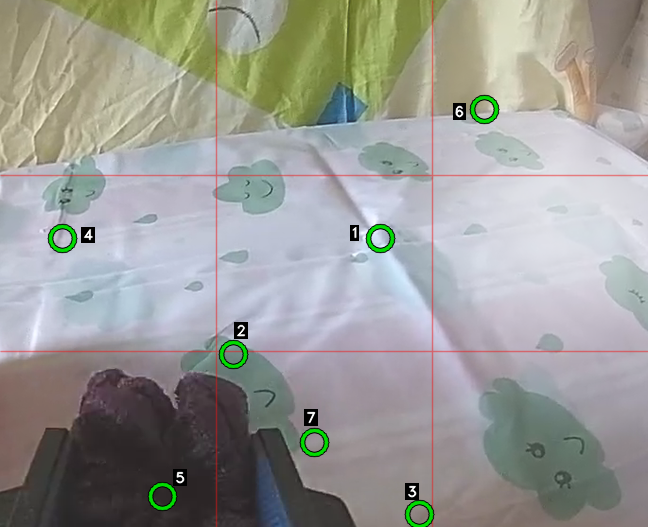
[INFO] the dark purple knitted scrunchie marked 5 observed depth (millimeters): 99
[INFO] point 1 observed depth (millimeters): 296
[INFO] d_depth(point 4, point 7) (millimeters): 114
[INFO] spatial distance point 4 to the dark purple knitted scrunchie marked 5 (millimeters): 243
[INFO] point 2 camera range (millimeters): 226
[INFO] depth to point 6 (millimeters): 465
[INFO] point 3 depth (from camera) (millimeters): 166
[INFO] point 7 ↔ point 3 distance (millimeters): 44
